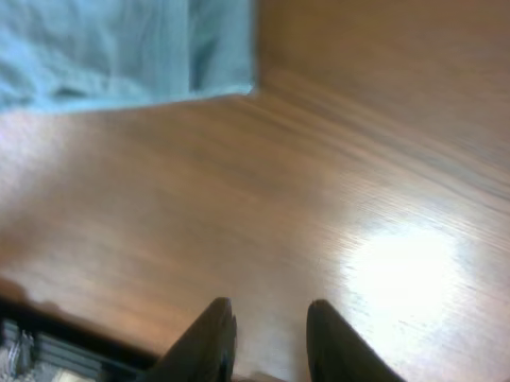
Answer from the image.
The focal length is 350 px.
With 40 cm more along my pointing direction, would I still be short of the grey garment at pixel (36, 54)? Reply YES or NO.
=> NO.
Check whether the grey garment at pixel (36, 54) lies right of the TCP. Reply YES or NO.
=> NO.
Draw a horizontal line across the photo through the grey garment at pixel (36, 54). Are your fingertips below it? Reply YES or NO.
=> YES.
